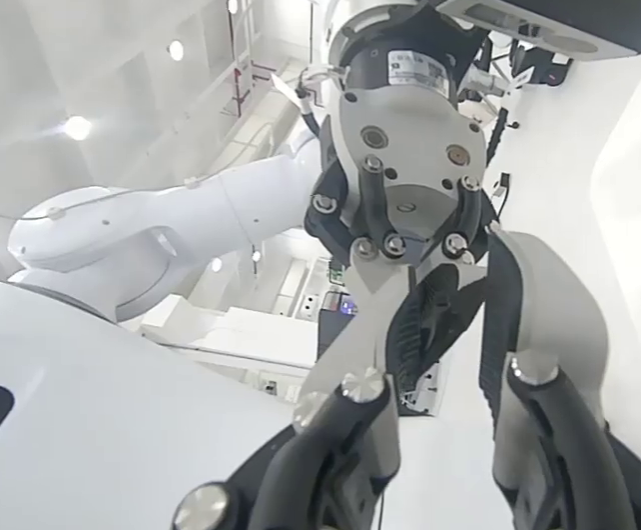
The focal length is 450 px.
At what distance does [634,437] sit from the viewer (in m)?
1.24

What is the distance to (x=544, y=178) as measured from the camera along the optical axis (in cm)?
261.7

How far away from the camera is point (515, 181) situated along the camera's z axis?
10.755 feet

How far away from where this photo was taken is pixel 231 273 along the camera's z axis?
18.482 feet

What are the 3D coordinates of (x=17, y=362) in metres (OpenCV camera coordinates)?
(-0.197, 0.067, 0.377)

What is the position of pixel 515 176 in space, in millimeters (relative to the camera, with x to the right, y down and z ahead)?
(1563, -713, 3298)

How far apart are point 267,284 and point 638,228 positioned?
17.413 ft

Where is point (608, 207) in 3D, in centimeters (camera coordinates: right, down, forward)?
(34.0, -6.9, 45.8)

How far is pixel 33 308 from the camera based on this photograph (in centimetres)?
40.8

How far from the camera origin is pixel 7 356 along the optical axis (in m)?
0.38

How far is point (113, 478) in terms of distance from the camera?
346 millimetres

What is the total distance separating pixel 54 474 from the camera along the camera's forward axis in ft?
1.12

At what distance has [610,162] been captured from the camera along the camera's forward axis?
1.557 feet
